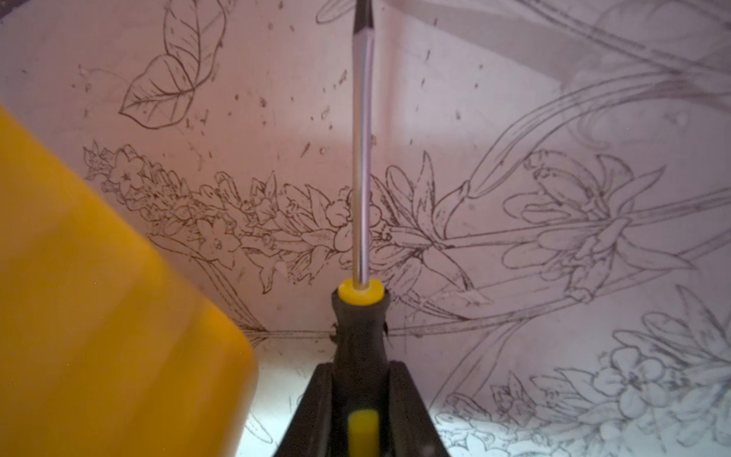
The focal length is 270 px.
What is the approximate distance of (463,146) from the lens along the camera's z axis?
8.8cm

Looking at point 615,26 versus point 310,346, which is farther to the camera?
point 310,346

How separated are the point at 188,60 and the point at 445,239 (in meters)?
0.119

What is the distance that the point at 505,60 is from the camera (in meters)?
0.082

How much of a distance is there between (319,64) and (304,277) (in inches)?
2.90

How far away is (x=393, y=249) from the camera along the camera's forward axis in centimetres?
9.8

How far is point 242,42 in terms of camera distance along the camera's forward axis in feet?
0.327

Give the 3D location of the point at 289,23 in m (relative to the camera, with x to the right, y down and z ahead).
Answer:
(-0.027, -0.068, 0.095)

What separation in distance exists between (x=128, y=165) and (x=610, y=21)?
18.3 cm

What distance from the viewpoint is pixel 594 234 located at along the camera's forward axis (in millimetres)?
83

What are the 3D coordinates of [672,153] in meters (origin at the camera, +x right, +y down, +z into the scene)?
(0.086, -0.019, 0.077)

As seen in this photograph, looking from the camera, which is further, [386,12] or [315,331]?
[315,331]

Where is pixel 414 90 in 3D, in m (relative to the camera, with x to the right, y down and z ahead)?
(0.016, -0.042, 0.089)

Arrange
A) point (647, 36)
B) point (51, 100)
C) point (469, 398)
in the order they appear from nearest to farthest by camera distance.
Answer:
point (647, 36), point (469, 398), point (51, 100)

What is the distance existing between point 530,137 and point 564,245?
3.3 cm

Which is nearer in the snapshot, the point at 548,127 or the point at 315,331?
the point at 548,127

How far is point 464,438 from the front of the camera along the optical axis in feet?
0.335

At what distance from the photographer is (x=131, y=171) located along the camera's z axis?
4.72 inches

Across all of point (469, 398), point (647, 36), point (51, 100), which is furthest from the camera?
point (51, 100)

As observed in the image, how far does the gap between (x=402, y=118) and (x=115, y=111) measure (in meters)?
0.127

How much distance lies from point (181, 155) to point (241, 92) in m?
0.038

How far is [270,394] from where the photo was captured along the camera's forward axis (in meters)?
0.120

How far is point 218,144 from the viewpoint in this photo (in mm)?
108
